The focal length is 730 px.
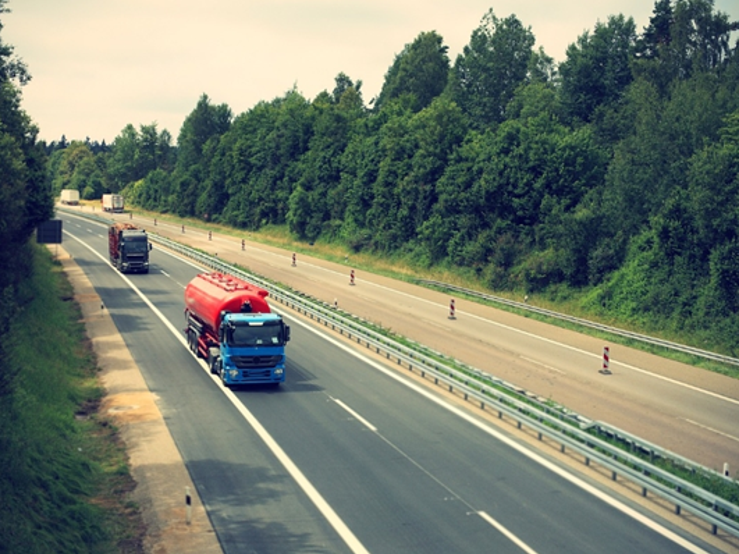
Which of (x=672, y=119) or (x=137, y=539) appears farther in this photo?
(x=672, y=119)

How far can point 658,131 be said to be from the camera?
47009 millimetres

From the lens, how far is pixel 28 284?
134 feet

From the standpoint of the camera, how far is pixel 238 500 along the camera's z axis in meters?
17.6

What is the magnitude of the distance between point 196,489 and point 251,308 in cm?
1088

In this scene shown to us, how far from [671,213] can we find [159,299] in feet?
105

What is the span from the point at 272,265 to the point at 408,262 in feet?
41.5

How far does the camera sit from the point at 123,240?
58714mm

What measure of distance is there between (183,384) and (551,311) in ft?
85.3

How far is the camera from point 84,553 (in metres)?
14.5

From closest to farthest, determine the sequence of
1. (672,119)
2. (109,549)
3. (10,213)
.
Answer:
(109,549), (10,213), (672,119)

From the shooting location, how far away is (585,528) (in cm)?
1623

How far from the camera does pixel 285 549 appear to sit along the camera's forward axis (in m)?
15.1

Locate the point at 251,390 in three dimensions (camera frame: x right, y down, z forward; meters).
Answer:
(-4.47, 4.28, 27.61)

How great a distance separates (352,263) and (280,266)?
8.47 meters

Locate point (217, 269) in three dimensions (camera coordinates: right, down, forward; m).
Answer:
(-12.62, -0.64, 60.63)

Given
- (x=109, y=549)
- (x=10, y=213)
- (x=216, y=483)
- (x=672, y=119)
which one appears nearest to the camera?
(x=109, y=549)

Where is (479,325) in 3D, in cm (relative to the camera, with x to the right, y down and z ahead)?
(625, 273, 4213)

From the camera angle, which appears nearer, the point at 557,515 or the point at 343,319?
the point at 557,515

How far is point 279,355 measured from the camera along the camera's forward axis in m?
27.0

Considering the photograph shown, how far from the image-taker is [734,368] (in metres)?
33.5

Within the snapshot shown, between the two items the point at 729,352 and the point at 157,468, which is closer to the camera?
the point at 157,468

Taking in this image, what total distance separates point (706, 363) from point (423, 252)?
35.1 meters
